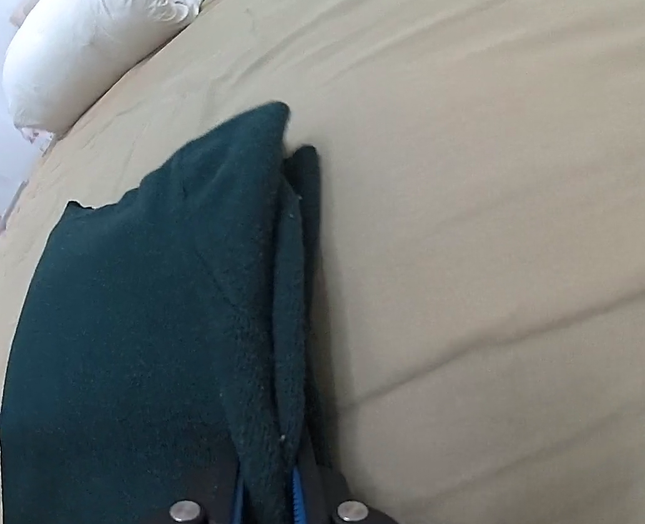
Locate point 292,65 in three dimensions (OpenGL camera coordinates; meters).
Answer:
(-0.021, 0.185, -0.326)

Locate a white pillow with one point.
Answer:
[92, 26]

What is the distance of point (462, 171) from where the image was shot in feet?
0.55

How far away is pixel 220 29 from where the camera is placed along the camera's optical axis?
0.59 m

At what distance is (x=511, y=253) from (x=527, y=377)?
4.8cm

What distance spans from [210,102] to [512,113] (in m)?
0.31

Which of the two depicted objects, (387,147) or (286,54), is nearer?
(387,147)

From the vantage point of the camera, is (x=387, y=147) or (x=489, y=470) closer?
(x=489, y=470)

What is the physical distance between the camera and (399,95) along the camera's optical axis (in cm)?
22.3

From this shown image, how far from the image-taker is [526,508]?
0.282ft

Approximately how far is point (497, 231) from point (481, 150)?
0.05m

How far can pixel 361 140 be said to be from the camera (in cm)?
21.4

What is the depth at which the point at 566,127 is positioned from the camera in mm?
154

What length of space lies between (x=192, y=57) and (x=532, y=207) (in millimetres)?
603

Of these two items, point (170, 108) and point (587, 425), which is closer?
point (587, 425)

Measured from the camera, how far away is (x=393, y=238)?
166 mm

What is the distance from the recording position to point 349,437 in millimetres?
126

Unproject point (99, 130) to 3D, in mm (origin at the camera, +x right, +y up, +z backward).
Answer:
(-427, 289, -653)
